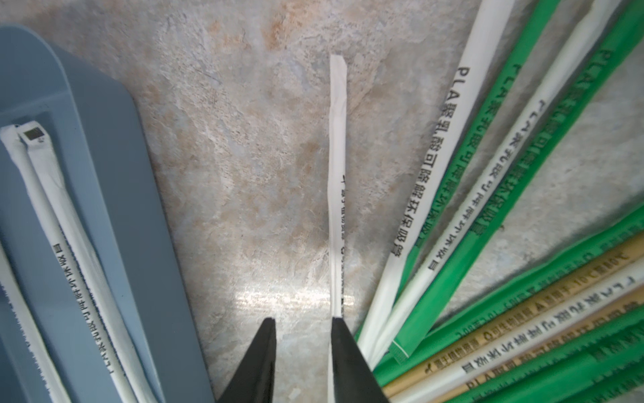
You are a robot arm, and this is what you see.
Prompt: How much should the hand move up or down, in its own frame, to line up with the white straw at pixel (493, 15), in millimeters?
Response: up: 112 mm

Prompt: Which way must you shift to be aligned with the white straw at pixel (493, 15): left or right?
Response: right

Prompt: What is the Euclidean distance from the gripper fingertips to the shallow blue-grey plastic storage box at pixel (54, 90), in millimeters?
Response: 194 mm

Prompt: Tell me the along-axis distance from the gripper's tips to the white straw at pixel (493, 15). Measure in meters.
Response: 0.064 m

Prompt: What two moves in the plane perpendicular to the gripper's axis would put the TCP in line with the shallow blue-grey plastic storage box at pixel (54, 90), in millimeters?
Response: left: 154 mm; up: 83 mm

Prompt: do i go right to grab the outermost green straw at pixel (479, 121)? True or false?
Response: true

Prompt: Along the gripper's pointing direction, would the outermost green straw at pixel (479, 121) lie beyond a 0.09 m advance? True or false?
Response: false

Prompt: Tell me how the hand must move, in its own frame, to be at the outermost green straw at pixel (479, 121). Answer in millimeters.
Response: right: 80 mm; up: 72 mm; forward: 51 mm

